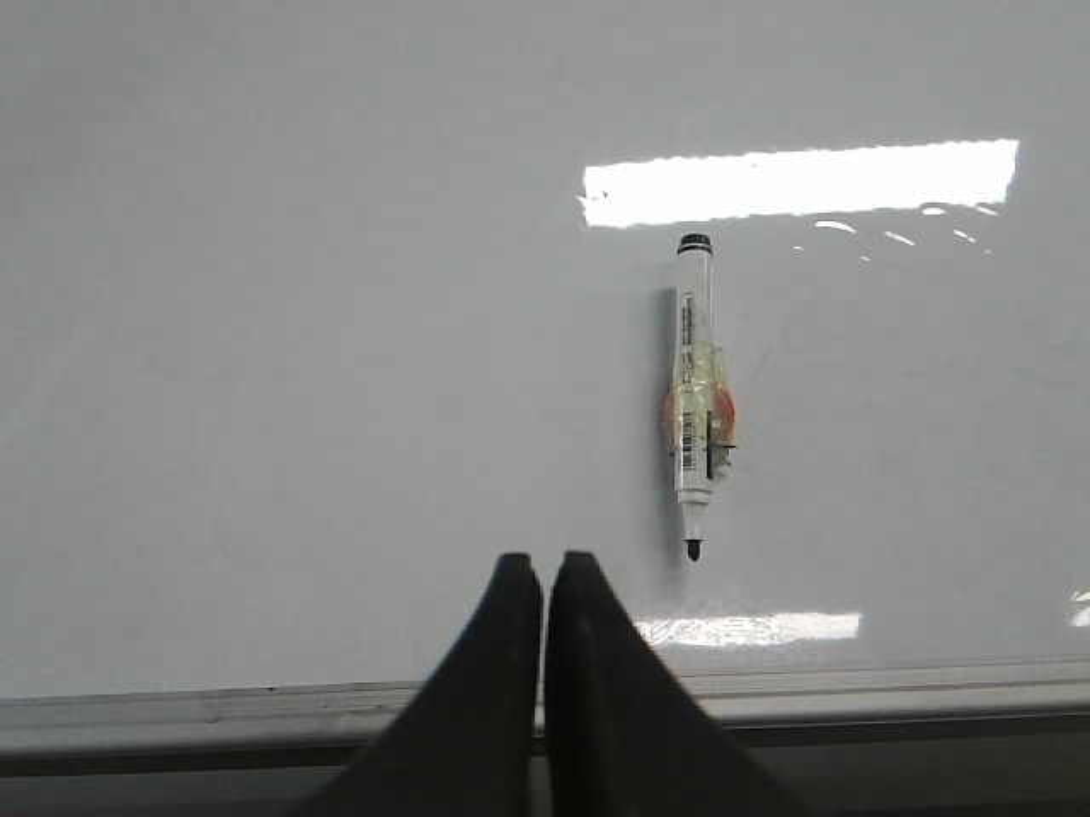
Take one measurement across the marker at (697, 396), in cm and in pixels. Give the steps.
True span ≈ 13.7 cm
Edges: (697, 234), (697, 560)
Apparent span = 560 - 234 = 326 px
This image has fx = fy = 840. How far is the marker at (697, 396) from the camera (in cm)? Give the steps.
Distance from the camera = focal length × true span / apparent span = 840 × 13.7 / 326 = 35.3 cm
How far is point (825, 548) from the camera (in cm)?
33.9
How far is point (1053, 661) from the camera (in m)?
0.33
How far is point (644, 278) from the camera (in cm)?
37.9
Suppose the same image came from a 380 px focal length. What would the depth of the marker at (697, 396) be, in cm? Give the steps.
Distance from the camera = focal length × true span / apparent span = 380 × 13.7 / 326 = 16.0 cm
